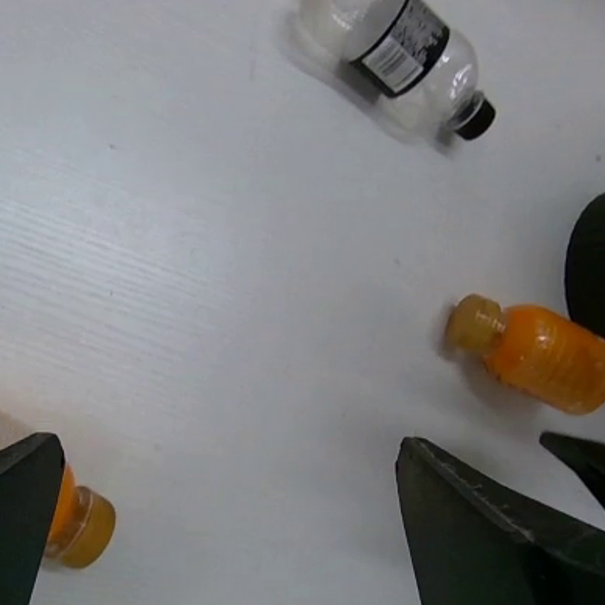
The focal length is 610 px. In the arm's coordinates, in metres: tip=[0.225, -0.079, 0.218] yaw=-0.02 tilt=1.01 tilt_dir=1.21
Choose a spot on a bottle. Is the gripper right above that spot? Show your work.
Bottle: pixel (535, 350)
Spot straight below the gripper: (65, 422)
Gap right in the image ≈ 0.314 m
Gap up in the image ≈ 0.049 m
Image right, in the arm's axes = (cos(yaw), sin(yaw)) = (cos(-0.02), sin(-0.02)) = (1.000, -0.020)
Image up, in the arm's axes = (-sin(yaw), cos(yaw)) = (0.020, 1.000)
Move = gap right × image right + gap up × image up = 0.314 × (1.000, -0.020) + 0.049 × (0.020, 1.000) = (0.315, 0.043) m
Target = tip + move = (0.225, -0.079) + (0.315, 0.043) = (0.540, -0.036) m
Length of the move = √(0.315² + 0.043²) = 0.318 m
Lined up (within 0.02 m)? 0.318 ≥ 0.02, so no
